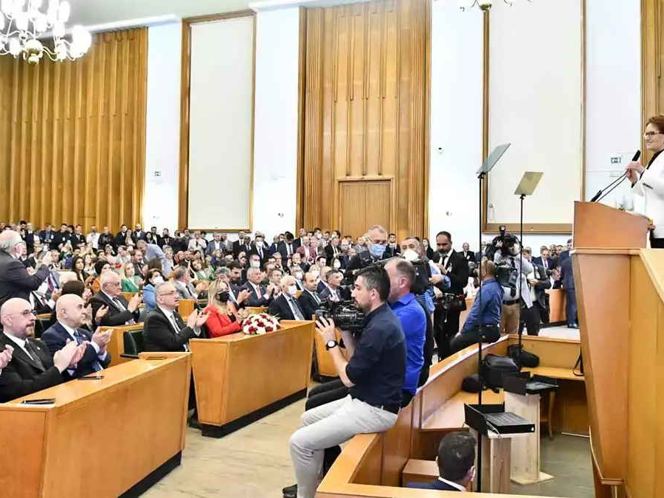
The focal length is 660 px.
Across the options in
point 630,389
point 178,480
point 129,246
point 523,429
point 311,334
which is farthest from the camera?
point 129,246

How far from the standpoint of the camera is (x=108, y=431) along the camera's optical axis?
3.23m

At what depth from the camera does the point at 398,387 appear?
9.73ft

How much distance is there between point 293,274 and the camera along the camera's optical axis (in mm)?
8485

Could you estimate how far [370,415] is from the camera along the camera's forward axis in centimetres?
293

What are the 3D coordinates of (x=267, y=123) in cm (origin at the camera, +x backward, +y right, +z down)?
(-1490, -146, -283)

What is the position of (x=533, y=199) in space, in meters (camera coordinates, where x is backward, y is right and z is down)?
(-12.95, 3.92, -0.96)

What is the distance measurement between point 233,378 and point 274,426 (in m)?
0.59

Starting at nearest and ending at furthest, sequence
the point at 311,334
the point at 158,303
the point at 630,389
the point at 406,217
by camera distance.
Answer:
the point at 630,389, the point at 158,303, the point at 311,334, the point at 406,217

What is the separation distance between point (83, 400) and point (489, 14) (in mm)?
12235

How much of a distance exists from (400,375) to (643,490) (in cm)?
107

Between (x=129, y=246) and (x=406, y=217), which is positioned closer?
(x=129, y=246)

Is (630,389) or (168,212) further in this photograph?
(168,212)

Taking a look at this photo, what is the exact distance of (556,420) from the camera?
545 cm

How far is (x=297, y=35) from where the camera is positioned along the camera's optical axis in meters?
14.6

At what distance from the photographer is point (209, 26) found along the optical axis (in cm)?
1564

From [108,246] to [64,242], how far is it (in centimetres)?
304

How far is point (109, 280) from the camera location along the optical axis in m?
5.50

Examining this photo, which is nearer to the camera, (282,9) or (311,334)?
(311,334)

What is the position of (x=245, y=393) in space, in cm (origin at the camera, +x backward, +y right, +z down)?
(-497, -65, 109)

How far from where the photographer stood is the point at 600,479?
2.68m

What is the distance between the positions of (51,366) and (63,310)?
0.36 meters

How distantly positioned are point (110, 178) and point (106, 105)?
1.91m
